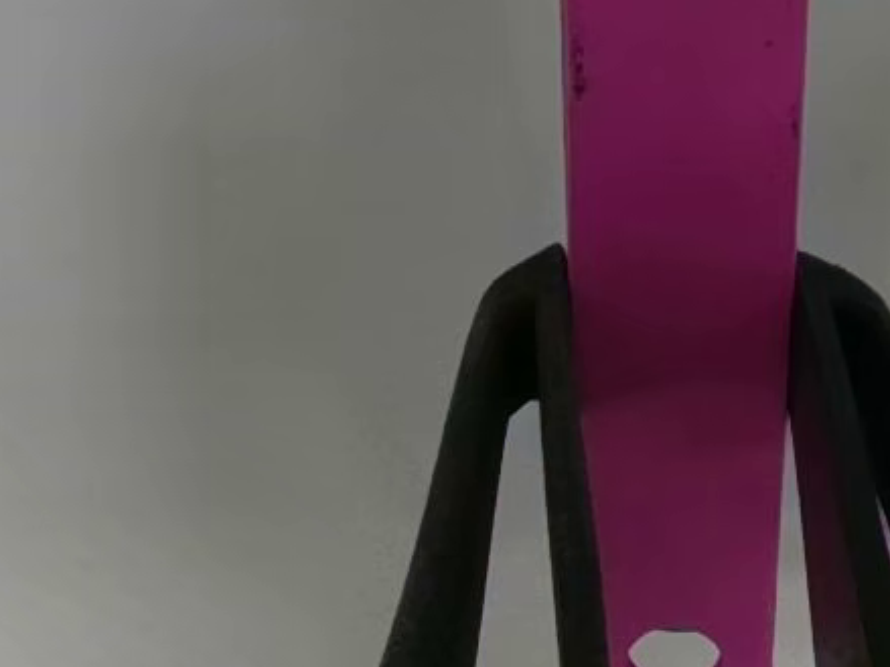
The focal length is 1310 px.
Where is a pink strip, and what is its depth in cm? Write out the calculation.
Pixel: (692, 140)
Edges: (566, 184), (797, 184)
Size in the image = 797 - 566 = 231 px
True size ≈ 1.9 cm
Distance = focal length · true size / size in the image = 1310 · 1.9 / 231 = 10.8 cm
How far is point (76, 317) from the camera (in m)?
0.156
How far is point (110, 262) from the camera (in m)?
0.154
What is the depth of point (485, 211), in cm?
15.2
